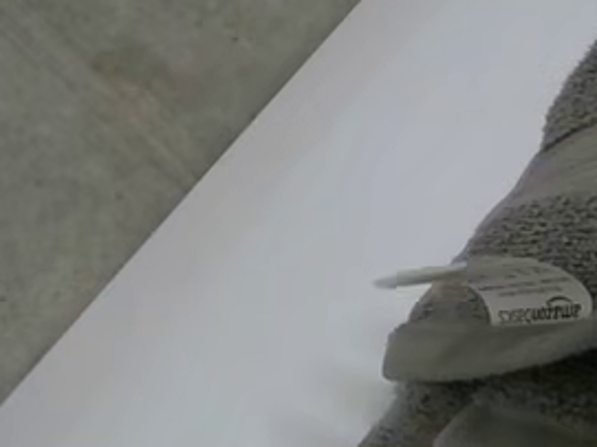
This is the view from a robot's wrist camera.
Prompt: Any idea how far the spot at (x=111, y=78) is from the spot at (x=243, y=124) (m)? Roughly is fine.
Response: 0.11

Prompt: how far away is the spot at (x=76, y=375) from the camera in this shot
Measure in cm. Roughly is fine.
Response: 58

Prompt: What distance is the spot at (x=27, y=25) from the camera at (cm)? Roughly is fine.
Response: 64

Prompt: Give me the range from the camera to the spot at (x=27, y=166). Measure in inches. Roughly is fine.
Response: 25

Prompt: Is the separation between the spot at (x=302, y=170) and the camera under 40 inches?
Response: yes

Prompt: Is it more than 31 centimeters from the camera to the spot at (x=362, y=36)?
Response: yes

